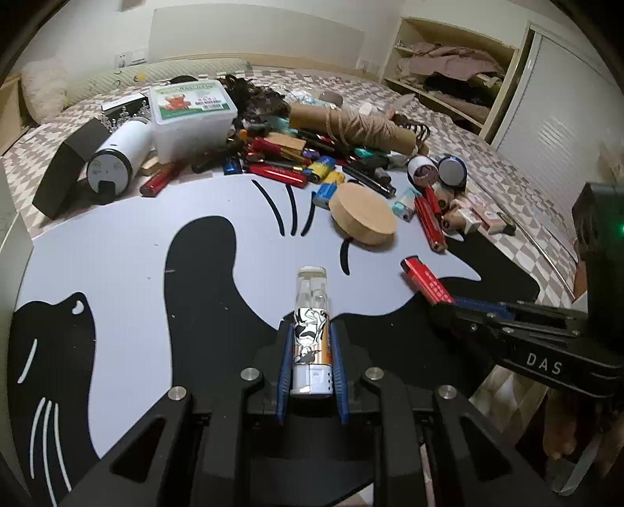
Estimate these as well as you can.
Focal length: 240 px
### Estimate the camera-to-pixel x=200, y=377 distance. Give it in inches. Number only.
4.4

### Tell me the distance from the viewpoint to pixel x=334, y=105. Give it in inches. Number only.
15.0

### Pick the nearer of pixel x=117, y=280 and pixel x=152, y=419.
pixel x=152, y=419

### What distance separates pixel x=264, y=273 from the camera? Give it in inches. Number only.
6.7

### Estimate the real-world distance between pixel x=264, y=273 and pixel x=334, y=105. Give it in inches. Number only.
15.2

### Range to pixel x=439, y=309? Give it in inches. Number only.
5.9

